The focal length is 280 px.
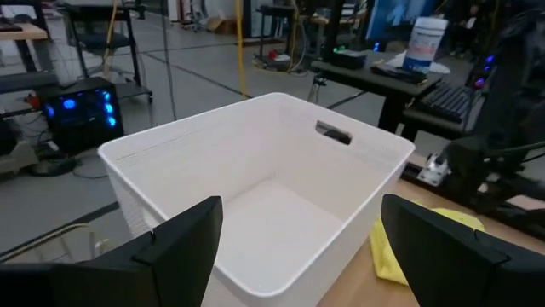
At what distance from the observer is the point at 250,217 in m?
0.57

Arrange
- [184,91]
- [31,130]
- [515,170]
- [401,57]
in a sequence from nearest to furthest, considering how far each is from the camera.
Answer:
1. [515,170]
2. [401,57]
3. [31,130]
4. [184,91]

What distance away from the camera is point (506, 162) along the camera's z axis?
1.434 feet

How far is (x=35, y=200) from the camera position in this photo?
1743 mm

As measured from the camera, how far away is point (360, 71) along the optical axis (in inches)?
46.15

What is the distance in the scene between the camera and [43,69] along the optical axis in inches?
86.59

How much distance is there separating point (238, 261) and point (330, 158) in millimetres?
261

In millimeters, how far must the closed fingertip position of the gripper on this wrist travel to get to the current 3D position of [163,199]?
396

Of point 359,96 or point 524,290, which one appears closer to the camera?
point 524,290

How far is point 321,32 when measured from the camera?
16.007 feet

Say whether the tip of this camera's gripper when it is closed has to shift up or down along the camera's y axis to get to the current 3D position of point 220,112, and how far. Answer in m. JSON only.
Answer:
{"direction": "up", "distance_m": 0.097}

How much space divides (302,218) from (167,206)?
0.27 metres

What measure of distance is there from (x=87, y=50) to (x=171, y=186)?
341.2 centimetres

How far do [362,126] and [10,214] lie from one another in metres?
2.11

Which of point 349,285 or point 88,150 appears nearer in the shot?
point 349,285

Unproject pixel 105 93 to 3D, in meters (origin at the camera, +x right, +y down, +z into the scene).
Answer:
(-1.417, -0.525, 2.283)

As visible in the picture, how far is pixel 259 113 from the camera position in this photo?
567mm

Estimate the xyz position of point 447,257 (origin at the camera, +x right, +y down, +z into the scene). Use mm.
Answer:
(45, 26, 71)

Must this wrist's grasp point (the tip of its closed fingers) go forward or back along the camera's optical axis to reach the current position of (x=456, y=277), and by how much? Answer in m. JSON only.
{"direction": "back", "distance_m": 0.042}

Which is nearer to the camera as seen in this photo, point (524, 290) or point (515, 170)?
point (524, 290)

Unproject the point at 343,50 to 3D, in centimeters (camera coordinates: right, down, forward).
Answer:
(30.1, -46.1, 120.2)

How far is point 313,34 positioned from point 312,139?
492.4 centimetres

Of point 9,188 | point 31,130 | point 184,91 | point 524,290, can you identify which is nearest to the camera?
point 524,290

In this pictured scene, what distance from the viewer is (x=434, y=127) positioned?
99.5 cm

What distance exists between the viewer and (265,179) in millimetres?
668

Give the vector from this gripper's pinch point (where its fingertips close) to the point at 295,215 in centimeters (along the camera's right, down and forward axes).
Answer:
(3.4, 10.5, 47.2)

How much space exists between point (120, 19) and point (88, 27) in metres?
0.51
